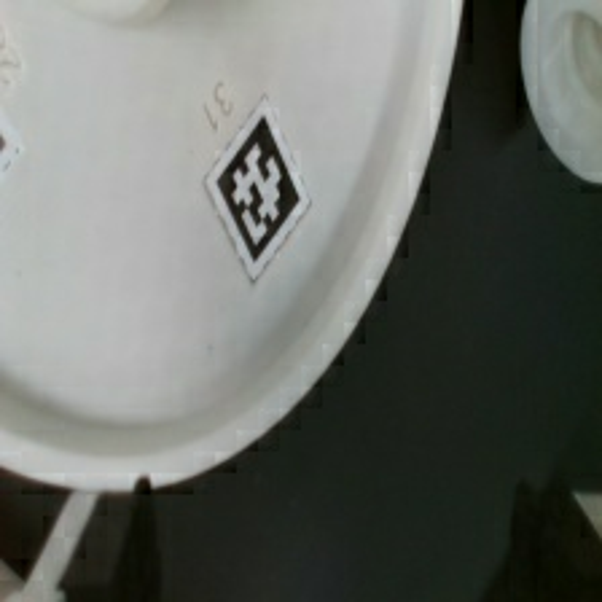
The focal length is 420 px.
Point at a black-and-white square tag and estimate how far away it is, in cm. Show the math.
Pixel: (256, 186)
Endpoints: (219, 207), (298, 173)
Span in pixels = √((298 − 219)² + (207 − 173)²) = 86 px
Physical span ≈ 2.7 cm
Depth = focal length × physical span ÷ span in pixels = 420 × 2.7 ÷ 86 = 13.2 cm
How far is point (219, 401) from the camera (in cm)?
15.1
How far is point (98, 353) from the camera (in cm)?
13.9
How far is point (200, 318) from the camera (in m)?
0.145
